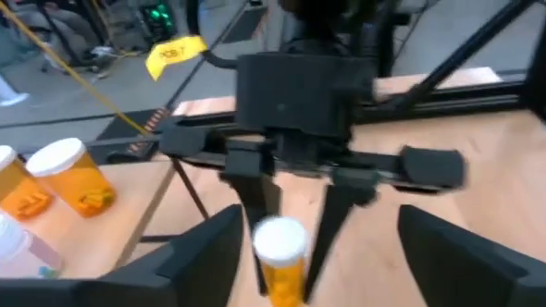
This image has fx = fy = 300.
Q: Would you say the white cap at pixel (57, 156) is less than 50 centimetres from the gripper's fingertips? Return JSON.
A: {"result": true}
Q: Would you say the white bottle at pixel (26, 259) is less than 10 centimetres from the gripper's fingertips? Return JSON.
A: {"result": false}
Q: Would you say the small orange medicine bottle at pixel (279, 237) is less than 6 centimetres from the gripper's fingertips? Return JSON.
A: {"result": true}
